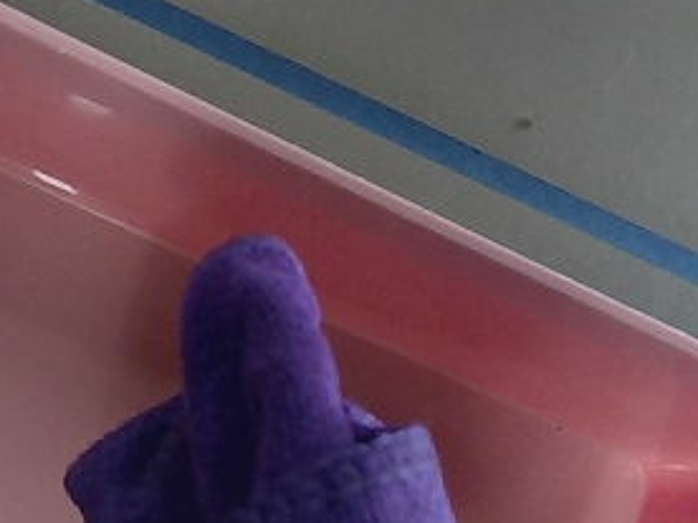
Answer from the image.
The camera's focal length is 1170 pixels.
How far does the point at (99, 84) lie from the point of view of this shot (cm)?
Close to 26 cm.
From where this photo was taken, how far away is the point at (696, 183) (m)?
It's 0.42 m away.
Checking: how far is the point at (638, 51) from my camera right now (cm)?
Its depth is about 42 cm.
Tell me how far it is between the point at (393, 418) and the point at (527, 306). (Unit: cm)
About 9 cm.
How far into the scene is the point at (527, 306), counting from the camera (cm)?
Depth: 30 cm.
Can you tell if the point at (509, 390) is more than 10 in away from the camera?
yes
